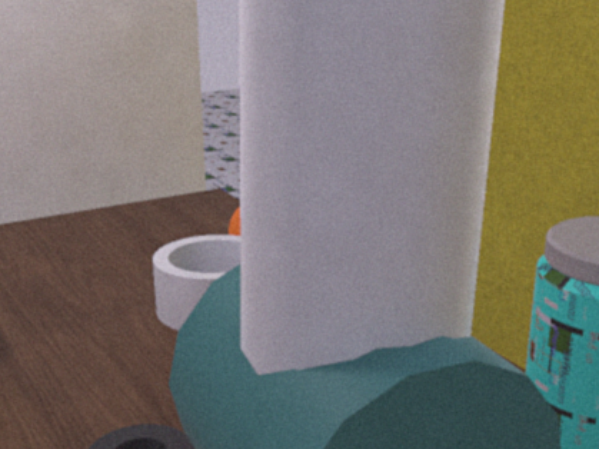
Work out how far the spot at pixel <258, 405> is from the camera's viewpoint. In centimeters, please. around 27.7 cm
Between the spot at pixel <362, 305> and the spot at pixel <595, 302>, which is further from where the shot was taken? the spot at pixel <595, 302>
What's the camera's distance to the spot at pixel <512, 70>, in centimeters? around 93.3 cm
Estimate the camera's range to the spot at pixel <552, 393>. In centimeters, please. around 50.7 cm
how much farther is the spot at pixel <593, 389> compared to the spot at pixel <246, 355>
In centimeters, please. around 19.5 cm
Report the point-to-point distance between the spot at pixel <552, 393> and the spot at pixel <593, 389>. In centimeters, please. around 2.6 cm
